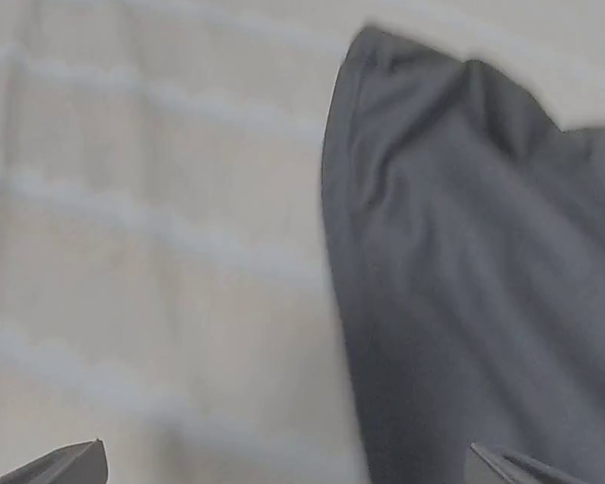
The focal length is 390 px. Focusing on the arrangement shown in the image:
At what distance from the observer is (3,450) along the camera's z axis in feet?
0.425

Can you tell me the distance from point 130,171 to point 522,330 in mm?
213

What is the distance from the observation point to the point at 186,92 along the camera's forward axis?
0.692ft

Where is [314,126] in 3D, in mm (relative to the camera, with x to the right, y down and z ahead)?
(7, -63, 212)

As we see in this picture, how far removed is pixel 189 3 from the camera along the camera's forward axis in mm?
241

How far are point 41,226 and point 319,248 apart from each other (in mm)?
137

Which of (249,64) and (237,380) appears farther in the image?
(249,64)

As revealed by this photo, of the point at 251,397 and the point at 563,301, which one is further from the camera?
the point at 563,301

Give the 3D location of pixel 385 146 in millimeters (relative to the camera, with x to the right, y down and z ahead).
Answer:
(45, -51, 208)

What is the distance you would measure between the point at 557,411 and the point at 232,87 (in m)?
0.245

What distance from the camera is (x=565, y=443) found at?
0.530 ft

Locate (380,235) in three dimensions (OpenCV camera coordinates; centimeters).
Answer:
(3.8, -0.3, 19.1)

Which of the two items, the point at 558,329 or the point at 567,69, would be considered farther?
the point at 567,69

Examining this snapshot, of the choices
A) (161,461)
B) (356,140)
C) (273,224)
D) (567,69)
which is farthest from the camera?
(567,69)

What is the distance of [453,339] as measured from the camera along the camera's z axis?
0.176 m

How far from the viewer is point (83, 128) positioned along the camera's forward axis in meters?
0.194

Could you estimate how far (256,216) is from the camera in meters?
0.187

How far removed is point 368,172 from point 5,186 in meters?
0.191

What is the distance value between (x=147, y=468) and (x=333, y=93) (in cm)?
21.3

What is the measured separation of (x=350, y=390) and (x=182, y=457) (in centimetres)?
7.6

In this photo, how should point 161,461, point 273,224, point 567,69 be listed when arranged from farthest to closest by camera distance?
point 567,69, point 273,224, point 161,461

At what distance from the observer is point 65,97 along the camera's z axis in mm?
200

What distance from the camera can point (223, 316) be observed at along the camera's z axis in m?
0.167
